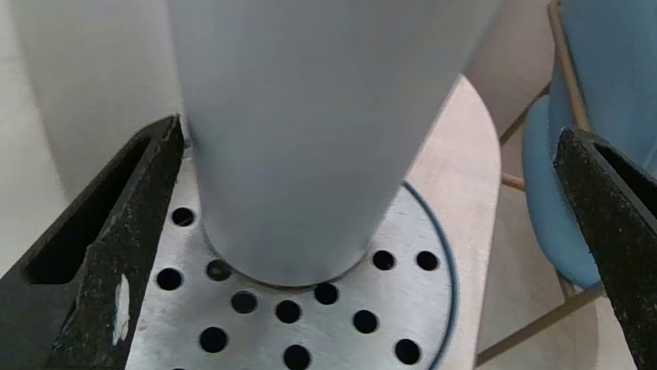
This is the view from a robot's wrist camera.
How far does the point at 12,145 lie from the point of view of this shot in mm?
121
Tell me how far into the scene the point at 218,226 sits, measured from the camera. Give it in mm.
142
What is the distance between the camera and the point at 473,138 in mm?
300
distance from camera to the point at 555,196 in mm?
810
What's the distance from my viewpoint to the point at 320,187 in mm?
110
